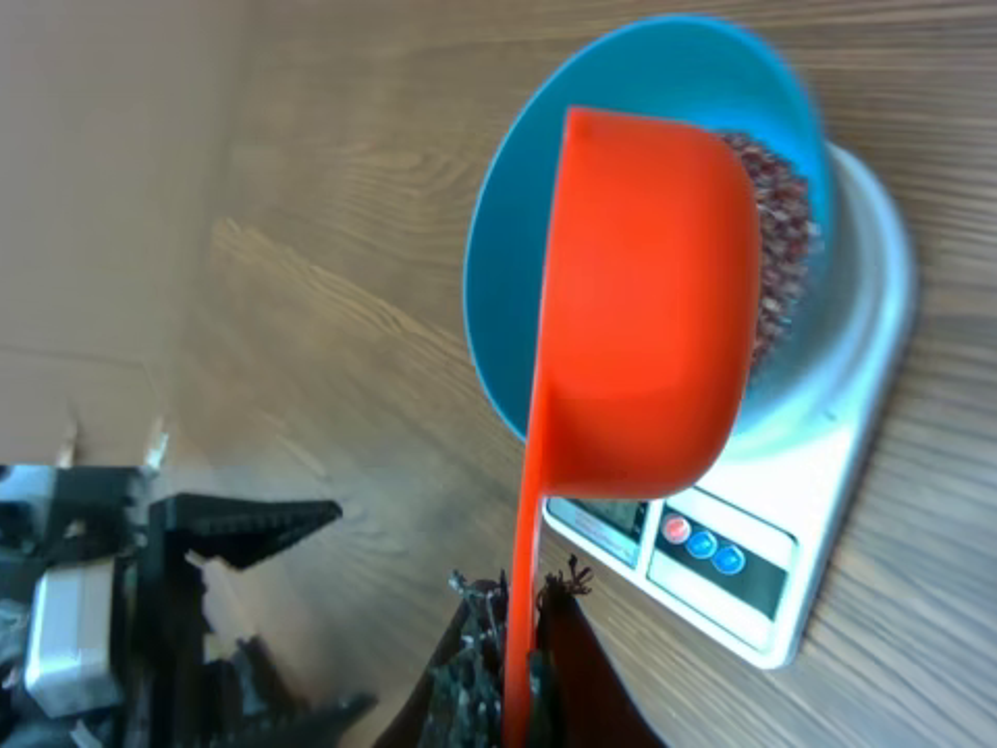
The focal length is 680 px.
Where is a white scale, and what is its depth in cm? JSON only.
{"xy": [723, 547], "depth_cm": 29.3}
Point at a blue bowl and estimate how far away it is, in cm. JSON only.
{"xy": [682, 69], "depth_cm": 26.0}
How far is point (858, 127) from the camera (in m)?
0.290
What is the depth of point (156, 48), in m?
0.779
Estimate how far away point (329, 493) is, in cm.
59.0
